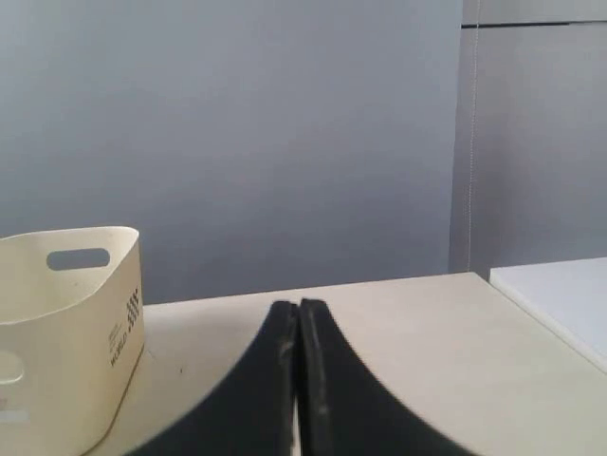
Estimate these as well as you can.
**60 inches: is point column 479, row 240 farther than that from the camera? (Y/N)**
N

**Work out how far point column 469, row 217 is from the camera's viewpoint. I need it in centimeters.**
99.7 centimeters

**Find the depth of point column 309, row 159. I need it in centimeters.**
86.9 centimeters

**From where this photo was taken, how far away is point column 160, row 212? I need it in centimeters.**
86.1 centimeters

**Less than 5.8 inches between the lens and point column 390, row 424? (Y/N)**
Y

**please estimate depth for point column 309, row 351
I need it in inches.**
3.6 inches

